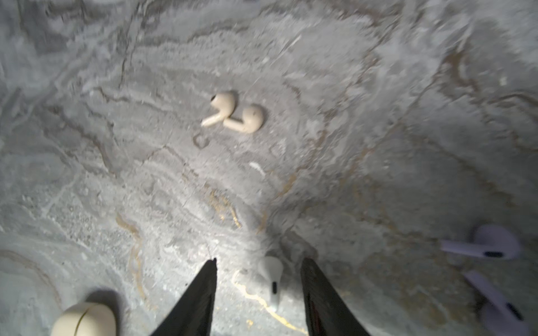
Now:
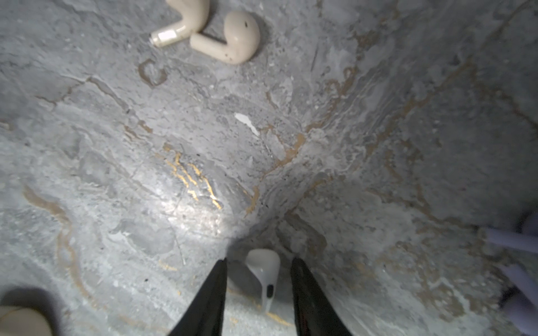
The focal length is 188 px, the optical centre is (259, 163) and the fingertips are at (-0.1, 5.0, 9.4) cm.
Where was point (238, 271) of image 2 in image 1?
[253, 278]
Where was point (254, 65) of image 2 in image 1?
[260, 133]
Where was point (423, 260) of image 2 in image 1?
[398, 269]
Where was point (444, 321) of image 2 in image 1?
[430, 329]
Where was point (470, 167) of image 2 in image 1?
[419, 192]
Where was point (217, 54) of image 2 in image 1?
[238, 128]
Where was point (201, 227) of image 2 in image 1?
[227, 242]
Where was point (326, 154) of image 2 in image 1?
[311, 187]
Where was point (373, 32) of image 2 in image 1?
[333, 109]
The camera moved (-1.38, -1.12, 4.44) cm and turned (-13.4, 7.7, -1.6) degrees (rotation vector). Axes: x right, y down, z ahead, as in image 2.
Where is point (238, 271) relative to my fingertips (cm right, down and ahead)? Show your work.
Match in image 1: (253, 278)
Lens distortion: small
Corrected for the turn = (253, 278) rotated by (13.4, -7.7, 1.6) degrees = (227, 225)
Disparity in y = 225 - 271 = -46 px
Pixels from centre = 225 - 163 = 62 px
Depth = (focal length * move down - pixels from centre * move ahead) / disparity = (188 * (-1.12) - 62 * 4.44) / (-46) = (-210.56 - 275.28) / (-46) = -485.84 / (-46) = 10.6 cm
Right of the camera ~ -1.2 cm
Down from the camera ~ 5.7 cm
Offset = (right, down, depth) - fingertips = (-1.2, 5.7, 10.6) - (-0.1, 5.0, 9.4) = (-1.1, 0.7, 1.2) cm
Between the fingers? maybe
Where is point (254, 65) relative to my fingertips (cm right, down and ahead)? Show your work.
Match in image 1: (260, 133)
Lens distortion: small
Corrected for the turn = (260, 133) rotated by (13.4, -7.7, 1.6) degrees = (235, 84)
Disparity in x = 235 - 254 = -19 px
Pixels from centre = 235 - 259 = -24 px
Depth = (focal length * move right - pixels from centre * move ahead) / disparity = (188 * (-1.38) - (-24) * 4.44) / (-19) = (-259.44 - (-106.56)) / (-19) = -152.88 / (-19) = 8.0 cm
Right of the camera ~ -0.2 cm
Down from the camera ~ -3.9 cm
Offset = (right, down, depth) - fingertips = (-0.2, -3.9, 8.0) - (-0.1, 5.0, 9.4) = (-0.1, -8.9, -1.4) cm
Between the fingers? no
